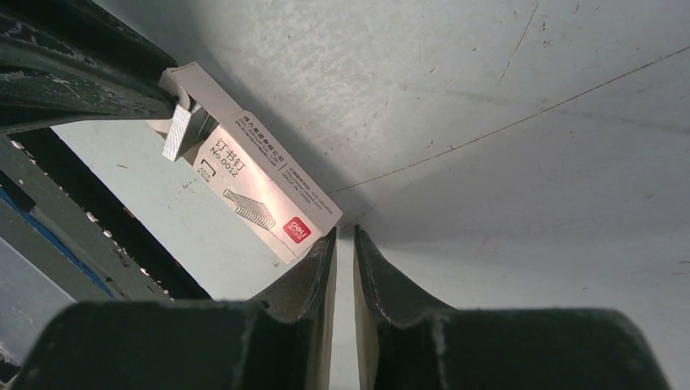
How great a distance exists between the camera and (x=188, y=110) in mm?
120

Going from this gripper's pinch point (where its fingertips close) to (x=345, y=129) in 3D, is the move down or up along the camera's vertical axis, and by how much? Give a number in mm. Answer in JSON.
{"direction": "up", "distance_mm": 40}

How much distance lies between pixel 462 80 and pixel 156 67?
10.2 cm

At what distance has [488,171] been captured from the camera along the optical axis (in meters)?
0.115

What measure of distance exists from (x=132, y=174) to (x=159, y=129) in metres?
0.061

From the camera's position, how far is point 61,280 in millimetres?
278

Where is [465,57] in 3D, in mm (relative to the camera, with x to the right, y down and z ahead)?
(33, -39, 99)

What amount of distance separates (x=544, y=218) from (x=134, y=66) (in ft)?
0.485

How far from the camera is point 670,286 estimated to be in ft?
0.384

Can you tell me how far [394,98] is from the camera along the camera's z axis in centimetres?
11.2

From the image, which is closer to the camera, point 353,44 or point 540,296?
point 353,44

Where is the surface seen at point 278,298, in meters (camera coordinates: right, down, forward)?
(-0.015, 0.023, 0.077)

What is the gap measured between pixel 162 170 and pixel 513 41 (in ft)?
0.514

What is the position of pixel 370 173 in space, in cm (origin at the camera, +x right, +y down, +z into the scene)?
(0.8, -0.8, 13.1)

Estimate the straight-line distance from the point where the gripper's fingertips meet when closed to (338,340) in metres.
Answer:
0.087

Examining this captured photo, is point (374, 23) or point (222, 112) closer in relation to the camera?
point (374, 23)

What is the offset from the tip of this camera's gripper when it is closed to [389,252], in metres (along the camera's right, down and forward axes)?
(0.019, 0.008, 0.001)

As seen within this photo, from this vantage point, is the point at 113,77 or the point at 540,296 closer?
the point at 113,77

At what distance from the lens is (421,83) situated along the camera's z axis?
0.106 metres

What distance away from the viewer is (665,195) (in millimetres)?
102

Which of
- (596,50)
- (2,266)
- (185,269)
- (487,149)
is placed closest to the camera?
(596,50)

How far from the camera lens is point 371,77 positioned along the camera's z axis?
11.1 centimetres

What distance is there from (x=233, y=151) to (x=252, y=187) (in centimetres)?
1.4

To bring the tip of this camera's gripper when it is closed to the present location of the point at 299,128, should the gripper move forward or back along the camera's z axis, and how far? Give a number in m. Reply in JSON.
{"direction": "back", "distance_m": 0.019}

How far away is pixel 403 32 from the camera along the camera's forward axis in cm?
10.0

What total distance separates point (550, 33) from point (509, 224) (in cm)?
6.3

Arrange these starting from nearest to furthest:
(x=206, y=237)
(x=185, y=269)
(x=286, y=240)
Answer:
(x=286, y=240) < (x=206, y=237) < (x=185, y=269)
